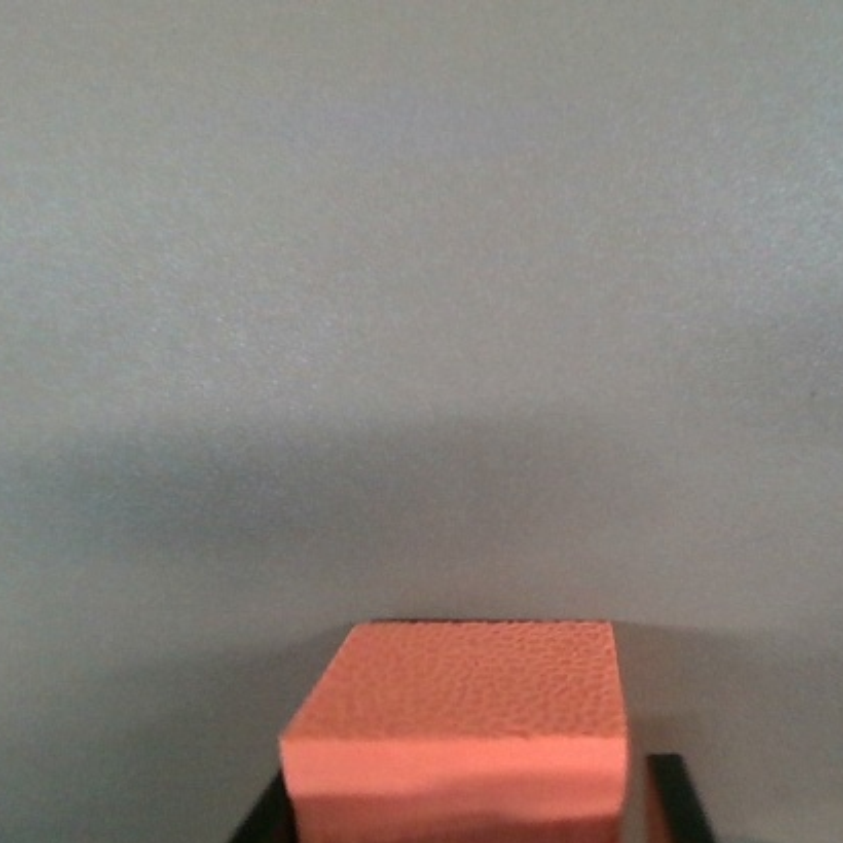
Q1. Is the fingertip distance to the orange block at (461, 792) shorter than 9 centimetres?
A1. yes

